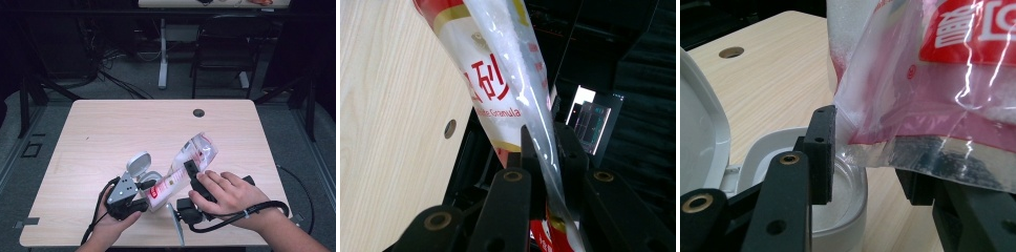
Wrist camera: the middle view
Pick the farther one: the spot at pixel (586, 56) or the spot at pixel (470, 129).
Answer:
The spot at pixel (586, 56).
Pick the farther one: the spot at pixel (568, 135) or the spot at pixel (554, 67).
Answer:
The spot at pixel (554, 67).
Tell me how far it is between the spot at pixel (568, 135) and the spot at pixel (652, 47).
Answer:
6.5 feet.
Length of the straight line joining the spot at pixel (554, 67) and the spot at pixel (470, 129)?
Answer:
1.8 feet.
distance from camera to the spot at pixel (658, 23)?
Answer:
5.4 feet.
